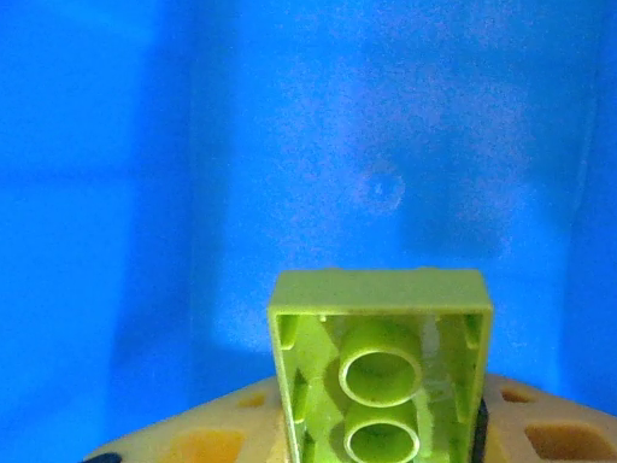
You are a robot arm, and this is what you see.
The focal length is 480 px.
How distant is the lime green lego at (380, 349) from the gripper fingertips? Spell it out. twenty-nine millimetres
